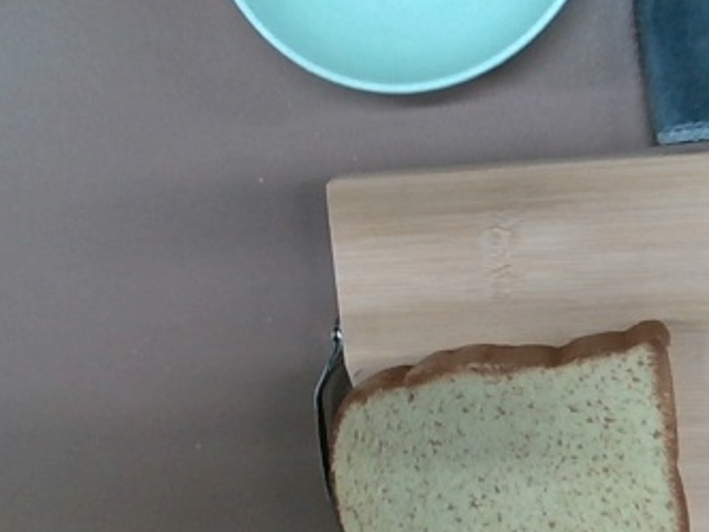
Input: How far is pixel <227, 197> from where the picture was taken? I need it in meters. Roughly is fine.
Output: I'd estimate 0.36 m.
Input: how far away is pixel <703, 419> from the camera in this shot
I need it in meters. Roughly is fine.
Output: Somewhere near 0.32 m.
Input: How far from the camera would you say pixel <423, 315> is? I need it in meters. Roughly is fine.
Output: I'd estimate 0.34 m.
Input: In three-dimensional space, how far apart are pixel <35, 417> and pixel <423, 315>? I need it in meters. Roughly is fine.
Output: Roughly 0.20 m.
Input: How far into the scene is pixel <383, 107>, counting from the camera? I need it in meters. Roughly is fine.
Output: Somewhere near 0.34 m.
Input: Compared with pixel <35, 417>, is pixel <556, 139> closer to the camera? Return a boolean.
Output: True
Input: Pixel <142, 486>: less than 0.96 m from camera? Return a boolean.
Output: True
